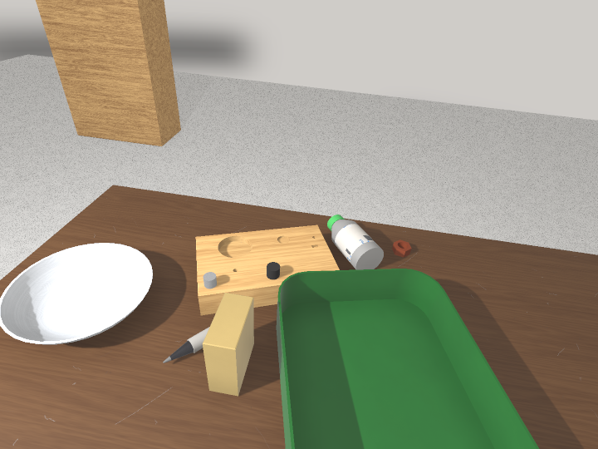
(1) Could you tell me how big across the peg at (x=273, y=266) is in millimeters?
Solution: 18 millimetres
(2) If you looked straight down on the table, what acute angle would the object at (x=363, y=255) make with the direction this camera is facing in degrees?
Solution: 28°
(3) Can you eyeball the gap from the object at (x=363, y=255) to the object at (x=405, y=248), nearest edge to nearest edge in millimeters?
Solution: 44 millimetres
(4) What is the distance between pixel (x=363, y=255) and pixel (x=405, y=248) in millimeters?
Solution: 113 millimetres
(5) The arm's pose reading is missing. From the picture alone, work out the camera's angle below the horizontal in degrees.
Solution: 36°
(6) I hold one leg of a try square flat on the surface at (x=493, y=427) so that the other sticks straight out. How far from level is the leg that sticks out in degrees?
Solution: 0°
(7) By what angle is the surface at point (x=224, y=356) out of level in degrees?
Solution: 90°
